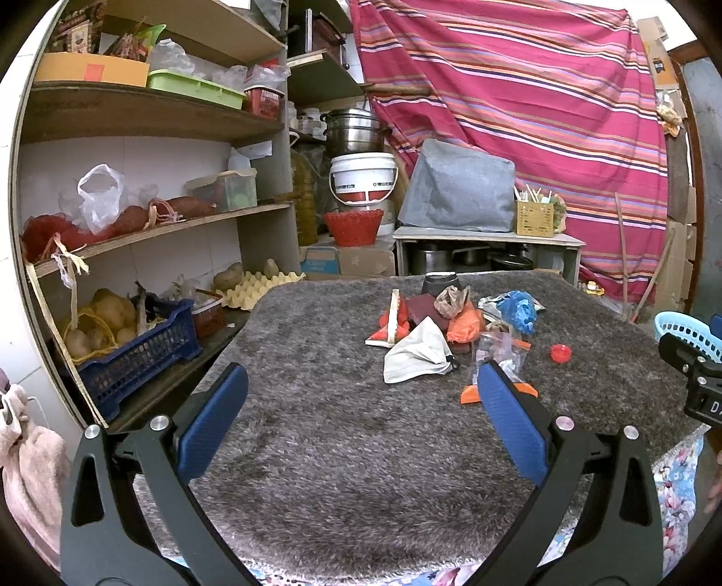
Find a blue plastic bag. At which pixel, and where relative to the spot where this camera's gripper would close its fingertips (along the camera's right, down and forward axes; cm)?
(519, 311), offset (19.5, -0.5, 17.3)

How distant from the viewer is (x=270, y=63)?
29.81 inches

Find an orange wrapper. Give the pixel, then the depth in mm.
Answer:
[465,327], 372 mm

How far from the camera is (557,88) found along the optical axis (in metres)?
0.862

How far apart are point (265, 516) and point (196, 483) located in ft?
0.252

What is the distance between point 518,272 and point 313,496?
26.67 inches

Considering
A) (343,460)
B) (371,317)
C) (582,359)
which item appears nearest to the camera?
(343,460)

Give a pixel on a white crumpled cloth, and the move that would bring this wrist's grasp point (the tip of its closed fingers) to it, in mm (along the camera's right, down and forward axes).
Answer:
(418,354), offset (70, 47, 199)

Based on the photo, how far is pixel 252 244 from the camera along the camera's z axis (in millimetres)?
1030

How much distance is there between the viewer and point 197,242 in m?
0.827

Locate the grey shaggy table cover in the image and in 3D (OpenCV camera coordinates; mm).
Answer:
(343, 451), at (-16, 150, 224)

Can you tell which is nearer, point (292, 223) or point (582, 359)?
point (582, 359)

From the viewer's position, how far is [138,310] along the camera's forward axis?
499 mm

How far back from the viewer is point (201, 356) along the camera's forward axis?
21.73 inches

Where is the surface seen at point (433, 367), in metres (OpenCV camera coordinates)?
(0.085, 0.093, 0.311)

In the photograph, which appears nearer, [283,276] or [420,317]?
[420,317]

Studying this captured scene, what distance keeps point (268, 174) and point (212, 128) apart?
28.4 cm

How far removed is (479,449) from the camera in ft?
0.672

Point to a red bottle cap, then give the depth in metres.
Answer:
(561,353), 0.298 metres

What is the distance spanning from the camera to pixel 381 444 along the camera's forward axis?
0.230m

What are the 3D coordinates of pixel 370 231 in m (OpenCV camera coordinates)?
(0.037, -0.209, 1.026)

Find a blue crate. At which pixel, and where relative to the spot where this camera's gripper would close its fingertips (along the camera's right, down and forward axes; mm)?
(136, 361), offset (-424, 105, 256)

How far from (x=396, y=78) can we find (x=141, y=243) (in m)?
1.361
